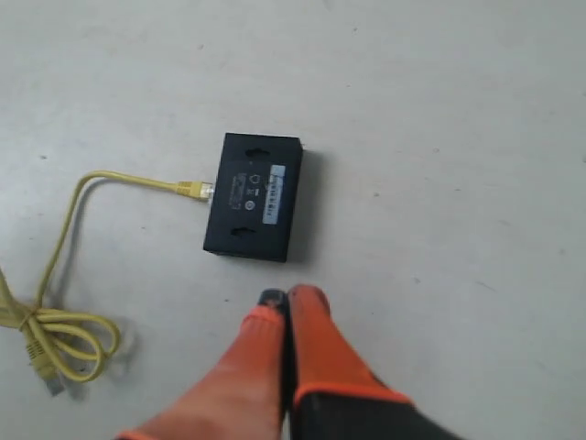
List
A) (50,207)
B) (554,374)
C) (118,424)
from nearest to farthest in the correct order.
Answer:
1. (554,374)
2. (118,424)
3. (50,207)

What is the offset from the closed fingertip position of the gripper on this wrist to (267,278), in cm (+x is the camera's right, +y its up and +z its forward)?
(-1.6, -2.1, 18.7)

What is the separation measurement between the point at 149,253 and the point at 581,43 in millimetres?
332

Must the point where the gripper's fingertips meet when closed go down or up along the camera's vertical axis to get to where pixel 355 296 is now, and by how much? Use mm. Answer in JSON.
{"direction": "down", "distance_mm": 30}

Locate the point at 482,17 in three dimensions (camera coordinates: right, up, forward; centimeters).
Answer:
(13.6, 13.0, 32.5)

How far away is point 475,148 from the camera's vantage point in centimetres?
30.4

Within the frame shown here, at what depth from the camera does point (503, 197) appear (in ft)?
0.96

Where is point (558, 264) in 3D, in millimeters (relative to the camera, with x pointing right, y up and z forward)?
(163, -39, 279)

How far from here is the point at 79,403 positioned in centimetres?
30.9

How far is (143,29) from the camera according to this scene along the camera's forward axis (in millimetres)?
376

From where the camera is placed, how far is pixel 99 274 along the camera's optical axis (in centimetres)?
32.9

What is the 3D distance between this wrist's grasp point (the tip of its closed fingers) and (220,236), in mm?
180

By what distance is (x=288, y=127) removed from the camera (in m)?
0.33

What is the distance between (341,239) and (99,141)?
205 millimetres

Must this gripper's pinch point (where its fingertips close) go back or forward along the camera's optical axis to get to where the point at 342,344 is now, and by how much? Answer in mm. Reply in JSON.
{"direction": "back", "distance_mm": 31}

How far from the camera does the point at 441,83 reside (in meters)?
0.32

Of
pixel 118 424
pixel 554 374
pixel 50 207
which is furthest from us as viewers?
pixel 50 207

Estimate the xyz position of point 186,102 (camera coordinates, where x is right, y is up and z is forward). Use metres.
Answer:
(-0.082, 0.077, 0.352)

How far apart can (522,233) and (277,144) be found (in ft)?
0.55

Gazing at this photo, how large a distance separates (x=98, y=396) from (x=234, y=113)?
0.22 m

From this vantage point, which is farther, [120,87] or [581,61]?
[120,87]

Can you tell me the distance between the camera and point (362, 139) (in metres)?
0.32

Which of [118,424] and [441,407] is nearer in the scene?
[441,407]

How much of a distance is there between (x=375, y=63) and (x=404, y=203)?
0.11m

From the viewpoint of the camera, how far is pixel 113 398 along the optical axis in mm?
305

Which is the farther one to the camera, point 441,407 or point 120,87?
point 120,87

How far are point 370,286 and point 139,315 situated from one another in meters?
0.16
